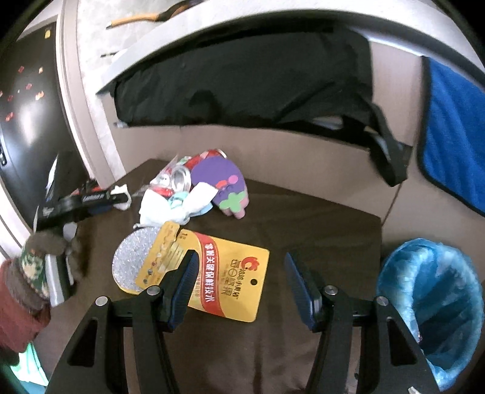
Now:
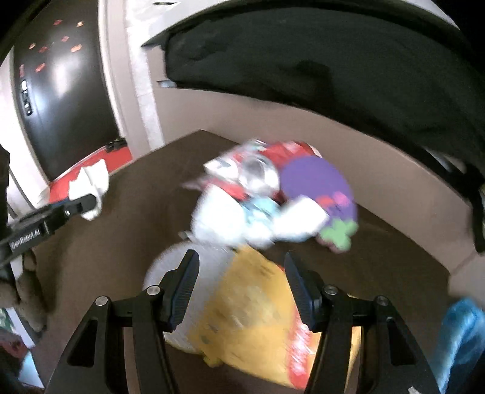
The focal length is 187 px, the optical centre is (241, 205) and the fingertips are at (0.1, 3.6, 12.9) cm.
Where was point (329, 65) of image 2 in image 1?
[213, 88]
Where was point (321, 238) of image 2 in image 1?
[222, 209]
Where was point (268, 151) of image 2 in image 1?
[189, 162]
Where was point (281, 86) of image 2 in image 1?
[190, 113]
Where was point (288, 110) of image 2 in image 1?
[202, 129]
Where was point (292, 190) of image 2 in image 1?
[196, 181]
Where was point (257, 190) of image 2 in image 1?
[181, 189]
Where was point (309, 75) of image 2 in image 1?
[203, 100]
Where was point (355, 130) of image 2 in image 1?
[246, 128]
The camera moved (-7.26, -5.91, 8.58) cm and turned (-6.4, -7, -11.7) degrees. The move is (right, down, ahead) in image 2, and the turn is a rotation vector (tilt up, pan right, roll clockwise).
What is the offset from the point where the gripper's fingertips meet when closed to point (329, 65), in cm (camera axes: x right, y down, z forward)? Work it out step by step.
Match in image 1: (213, 88)
Lens distortion: too large to triangulate
Depth by eye ≈ 14.8 cm
Right of the camera ≈ 10.0 cm
Down from the camera ≈ -15.9 cm
Offset = (right, down, depth) - fingertips = (10.0, -15.9, 14.8) - (0.1, 3.6, 12.9) = (9.9, -19.5, 1.9) cm
Between the fingers? no
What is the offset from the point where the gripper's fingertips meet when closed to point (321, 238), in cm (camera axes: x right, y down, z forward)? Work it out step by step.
Match in image 1: (222, 209)
Lens distortion: too large to triangulate
Depth by eye ≈ 17.3 cm
Right of the camera ≈ 8.1 cm
Down from the camera ≈ 3.3 cm
Offset = (right, down, depth) - fingertips = (8.1, 3.3, 17.3) - (0.1, 3.6, 12.9) = (8.0, -0.3, 4.4) cm
Between the fingers? no
